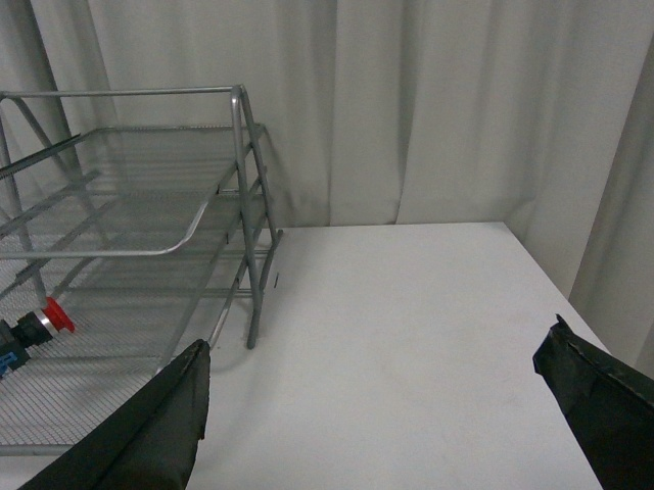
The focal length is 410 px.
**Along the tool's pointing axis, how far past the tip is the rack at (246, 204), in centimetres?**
That'd be 32.3 cm.

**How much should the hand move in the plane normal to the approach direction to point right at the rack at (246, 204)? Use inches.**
Move the gripper 3.7 in left and 4.1 in down.

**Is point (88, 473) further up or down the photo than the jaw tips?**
In the photo, point (88, 473) appears further down.

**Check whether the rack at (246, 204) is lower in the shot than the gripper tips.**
No.

